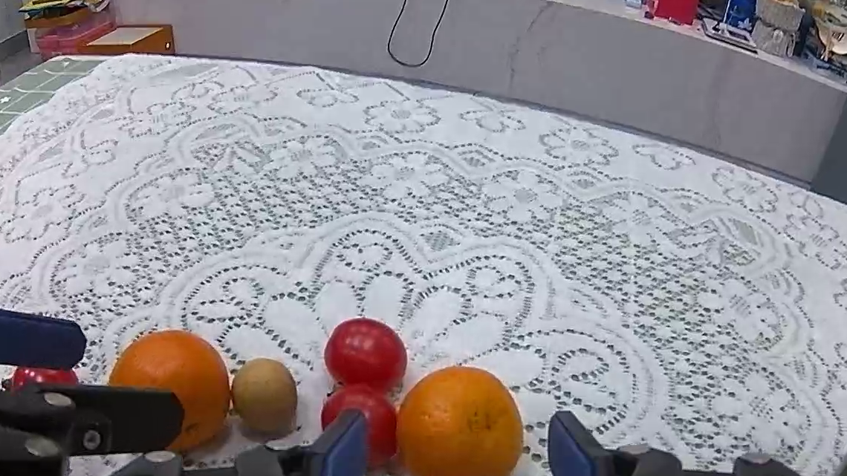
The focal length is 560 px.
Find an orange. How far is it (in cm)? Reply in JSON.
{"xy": [458, 419], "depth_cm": 17.3}
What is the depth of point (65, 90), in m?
0.439
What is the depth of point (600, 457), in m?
0.100
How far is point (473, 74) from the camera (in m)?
1.437
